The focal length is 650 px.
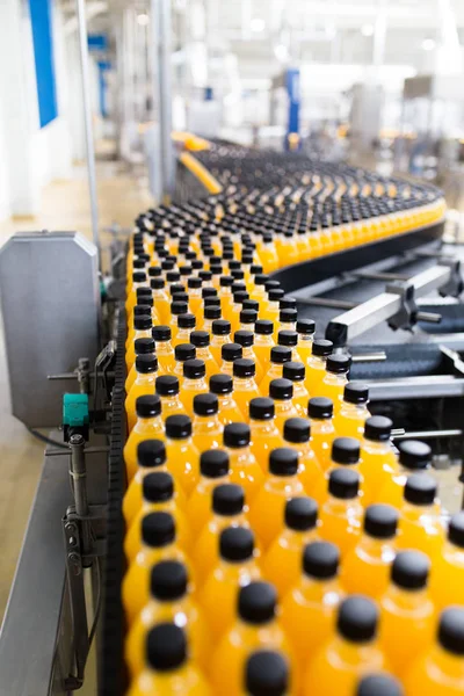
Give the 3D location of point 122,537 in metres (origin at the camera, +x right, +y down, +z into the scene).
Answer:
(-0.17, 0.29, 0.99)

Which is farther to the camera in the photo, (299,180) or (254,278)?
(299,180)

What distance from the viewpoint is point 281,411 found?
1.22 m

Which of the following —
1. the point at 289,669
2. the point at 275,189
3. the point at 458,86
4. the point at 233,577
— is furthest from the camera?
the point at 458,86

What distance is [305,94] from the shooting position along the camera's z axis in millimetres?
20594

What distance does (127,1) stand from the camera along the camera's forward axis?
1090 centimetres

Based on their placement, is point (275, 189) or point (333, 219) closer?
point (333, 219)

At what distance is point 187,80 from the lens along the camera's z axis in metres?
12.1

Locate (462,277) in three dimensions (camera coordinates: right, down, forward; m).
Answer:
(1.06, -0.32, 3.01)

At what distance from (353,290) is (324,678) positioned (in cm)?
229

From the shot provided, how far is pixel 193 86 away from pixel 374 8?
16.2ft

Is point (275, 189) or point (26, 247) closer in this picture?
point (26, 247)

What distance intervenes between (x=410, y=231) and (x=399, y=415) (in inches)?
48.3

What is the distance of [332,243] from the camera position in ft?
9.31

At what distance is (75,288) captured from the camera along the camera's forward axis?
8.04 feet

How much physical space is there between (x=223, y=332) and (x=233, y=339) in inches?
1.6

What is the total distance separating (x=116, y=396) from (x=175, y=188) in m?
5.32

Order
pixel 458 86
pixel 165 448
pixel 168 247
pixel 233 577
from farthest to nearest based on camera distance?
pixel 458 86, pixel 168 247, pixel 165 448, pixel 233 577

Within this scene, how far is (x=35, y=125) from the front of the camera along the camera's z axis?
10641 millimetres

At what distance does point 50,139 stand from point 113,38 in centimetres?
999

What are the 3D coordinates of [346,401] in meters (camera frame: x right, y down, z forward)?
(0.22, 0.10, 1.23)

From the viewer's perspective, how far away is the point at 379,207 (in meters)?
3.32

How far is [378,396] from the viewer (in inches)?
80.0
